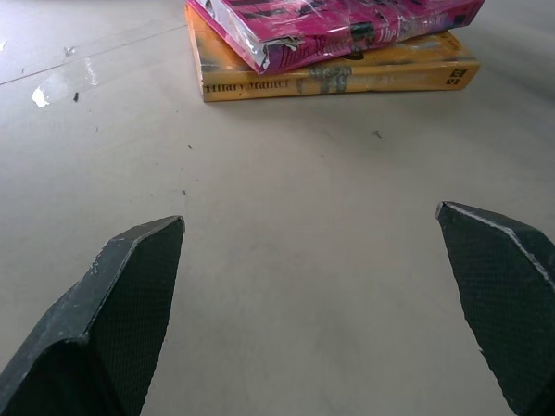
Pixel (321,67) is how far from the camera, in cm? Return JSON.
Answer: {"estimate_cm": 25.4}
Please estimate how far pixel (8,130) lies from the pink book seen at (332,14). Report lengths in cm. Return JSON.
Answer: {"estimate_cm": 22.1}
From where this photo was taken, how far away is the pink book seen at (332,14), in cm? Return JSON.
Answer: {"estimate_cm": 25.8}
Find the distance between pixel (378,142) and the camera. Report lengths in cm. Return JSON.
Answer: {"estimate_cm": 23.9}
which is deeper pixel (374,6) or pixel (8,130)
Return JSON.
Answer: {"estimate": "pixel (374,6)"}
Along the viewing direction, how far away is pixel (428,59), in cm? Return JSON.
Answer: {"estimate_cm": 28.2}
